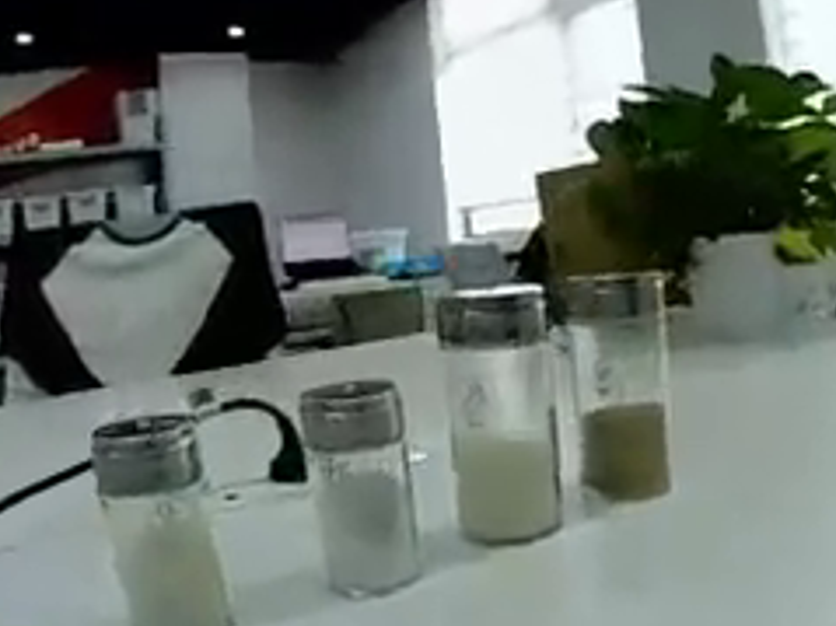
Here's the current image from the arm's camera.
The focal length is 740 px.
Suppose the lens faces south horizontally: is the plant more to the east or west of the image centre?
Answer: west
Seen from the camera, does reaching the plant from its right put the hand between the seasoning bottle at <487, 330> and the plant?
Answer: no
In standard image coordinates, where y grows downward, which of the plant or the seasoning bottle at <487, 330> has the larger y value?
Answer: the seasoning bottle
